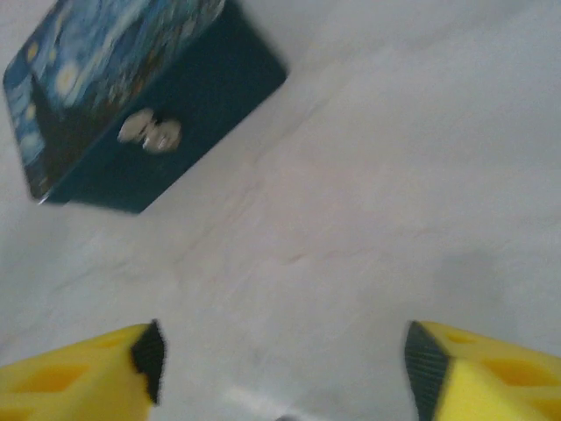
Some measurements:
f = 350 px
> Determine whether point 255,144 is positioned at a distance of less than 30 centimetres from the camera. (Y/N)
Y
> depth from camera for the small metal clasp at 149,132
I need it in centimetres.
20.4 centimetres
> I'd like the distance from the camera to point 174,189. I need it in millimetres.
261 millimetres
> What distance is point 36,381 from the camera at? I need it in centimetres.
6.8 centimetres
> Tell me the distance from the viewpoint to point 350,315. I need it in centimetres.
18.6 centimetres
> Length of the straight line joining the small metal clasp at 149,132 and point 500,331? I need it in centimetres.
21.0 centimetres
